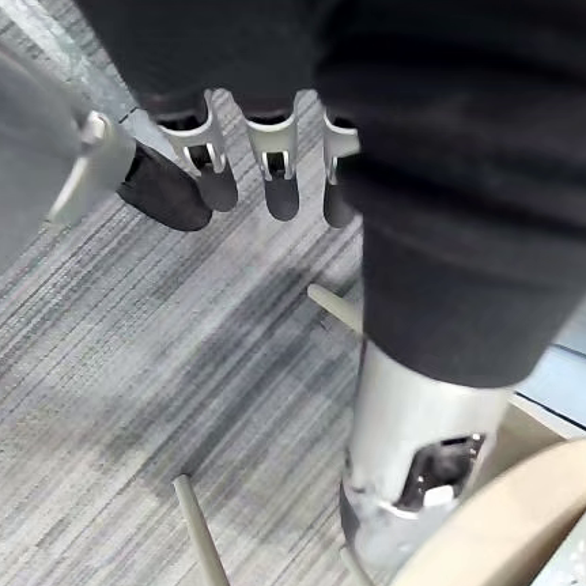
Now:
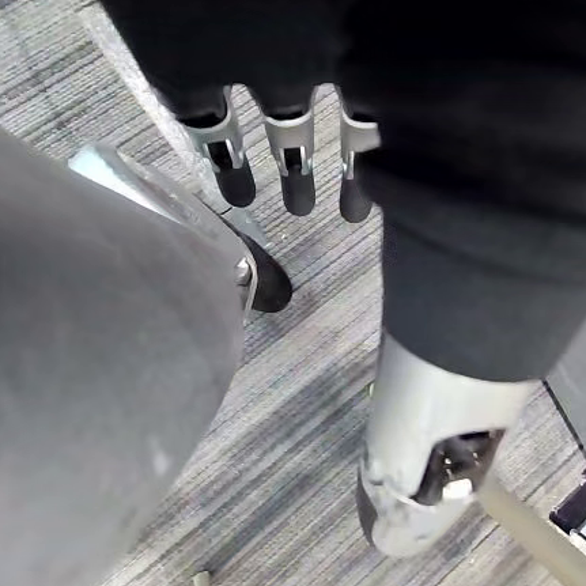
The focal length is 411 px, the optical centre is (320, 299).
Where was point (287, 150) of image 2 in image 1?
moved
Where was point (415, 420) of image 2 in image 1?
moved
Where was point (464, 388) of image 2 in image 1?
moved
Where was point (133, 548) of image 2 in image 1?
[108, 468]
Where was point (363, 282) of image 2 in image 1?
hidden
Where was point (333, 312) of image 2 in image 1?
[261, 221]
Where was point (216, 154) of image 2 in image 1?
moved
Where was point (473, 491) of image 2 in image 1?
moved
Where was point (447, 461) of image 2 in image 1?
moved
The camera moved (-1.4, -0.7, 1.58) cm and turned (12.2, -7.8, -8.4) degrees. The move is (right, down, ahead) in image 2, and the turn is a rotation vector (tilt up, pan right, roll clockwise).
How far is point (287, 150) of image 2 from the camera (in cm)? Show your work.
In image 1: it moved, so can't triangulate
Depth by eye ≈ 14.2 cm
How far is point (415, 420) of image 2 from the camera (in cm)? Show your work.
In image 1: it moved, so can't triangulate
Depth by eye ≈ 9.3 cm
